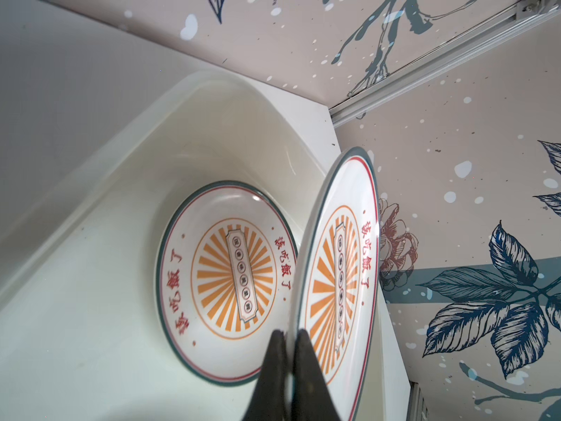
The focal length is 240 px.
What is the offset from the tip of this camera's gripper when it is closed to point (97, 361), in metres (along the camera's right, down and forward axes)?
(-0.117, 0.039, 0.059)

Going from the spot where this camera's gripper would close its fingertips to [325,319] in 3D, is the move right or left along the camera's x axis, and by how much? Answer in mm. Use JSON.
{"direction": "right", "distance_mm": 26}

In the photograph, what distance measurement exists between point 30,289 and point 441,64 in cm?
67.8

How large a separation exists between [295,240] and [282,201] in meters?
0.06

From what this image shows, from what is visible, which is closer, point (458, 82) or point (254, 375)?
point (254, 375)

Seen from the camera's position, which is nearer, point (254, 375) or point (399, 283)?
point (254, 375)

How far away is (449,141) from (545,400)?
55.0 cm

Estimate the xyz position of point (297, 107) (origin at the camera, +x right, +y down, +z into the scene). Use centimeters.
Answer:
(3.5, -18.9, 45.9)

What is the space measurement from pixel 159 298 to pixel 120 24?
237 millimetres

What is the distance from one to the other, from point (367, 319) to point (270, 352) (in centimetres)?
16.1

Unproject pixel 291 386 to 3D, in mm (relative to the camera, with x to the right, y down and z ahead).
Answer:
(4, 50, 73)

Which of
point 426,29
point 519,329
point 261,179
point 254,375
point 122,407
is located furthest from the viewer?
point 519,329

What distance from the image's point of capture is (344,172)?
137 millimetres

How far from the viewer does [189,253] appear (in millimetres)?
215

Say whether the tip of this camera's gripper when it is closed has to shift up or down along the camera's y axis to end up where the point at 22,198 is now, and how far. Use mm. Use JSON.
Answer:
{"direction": "up", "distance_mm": 55}

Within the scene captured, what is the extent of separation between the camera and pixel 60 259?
149mm

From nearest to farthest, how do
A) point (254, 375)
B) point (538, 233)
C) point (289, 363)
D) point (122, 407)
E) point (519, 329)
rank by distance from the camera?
point (289, 363)
point (122, 407)
point (254, 375)
point (538, 233)
point (519, 329)

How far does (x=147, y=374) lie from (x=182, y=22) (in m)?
0.30

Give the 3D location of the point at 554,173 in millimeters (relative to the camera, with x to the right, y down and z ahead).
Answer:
(506, -64, 418)

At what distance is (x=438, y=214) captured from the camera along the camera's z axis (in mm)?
543

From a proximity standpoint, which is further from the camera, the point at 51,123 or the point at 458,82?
the point at 458,82

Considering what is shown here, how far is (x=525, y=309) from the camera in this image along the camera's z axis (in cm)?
47.8

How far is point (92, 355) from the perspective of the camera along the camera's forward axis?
153 mm

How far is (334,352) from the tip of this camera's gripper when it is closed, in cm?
8.6

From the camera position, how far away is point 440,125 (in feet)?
1.68

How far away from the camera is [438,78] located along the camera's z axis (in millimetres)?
504

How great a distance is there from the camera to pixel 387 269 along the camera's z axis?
0.64 meters
